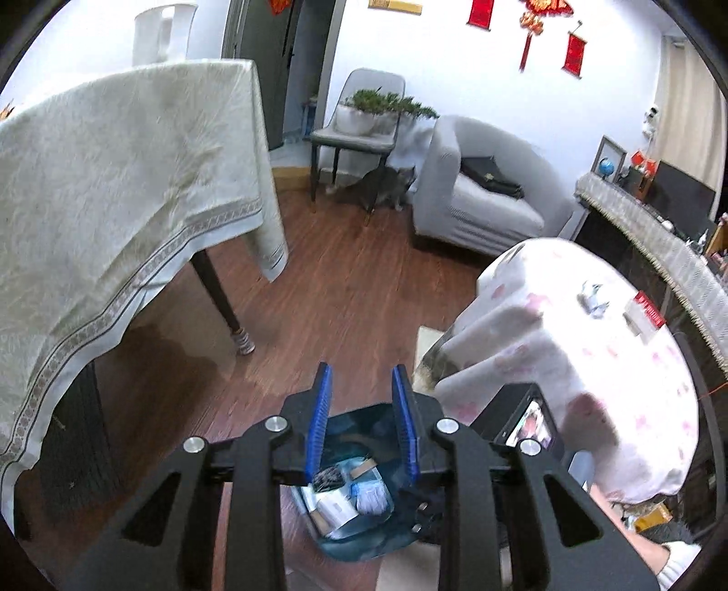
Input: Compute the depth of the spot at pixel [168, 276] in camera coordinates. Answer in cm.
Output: 30.9 cm
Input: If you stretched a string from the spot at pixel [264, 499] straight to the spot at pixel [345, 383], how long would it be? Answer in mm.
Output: 723 mm
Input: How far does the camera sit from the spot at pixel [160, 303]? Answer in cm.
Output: 82.0 cm
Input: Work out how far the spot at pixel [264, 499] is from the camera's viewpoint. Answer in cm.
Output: 5.3 cm
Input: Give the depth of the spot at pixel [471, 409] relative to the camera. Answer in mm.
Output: 347 mm
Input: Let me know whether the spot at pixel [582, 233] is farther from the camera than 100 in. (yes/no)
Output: no
